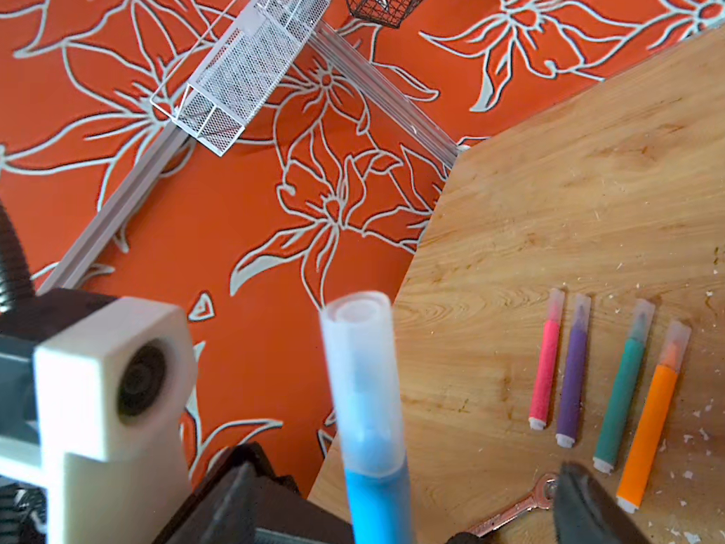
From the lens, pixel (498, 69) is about 72 cm away.
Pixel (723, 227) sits 36 cm from the camera.
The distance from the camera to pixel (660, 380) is 34 cm.
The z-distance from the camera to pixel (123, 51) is 70 cm.
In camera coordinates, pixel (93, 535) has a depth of 14 cm.
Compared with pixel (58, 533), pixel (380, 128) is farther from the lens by 76 cm.
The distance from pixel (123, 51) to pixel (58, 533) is 73 cm.
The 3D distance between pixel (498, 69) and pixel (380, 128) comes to 26 cm.
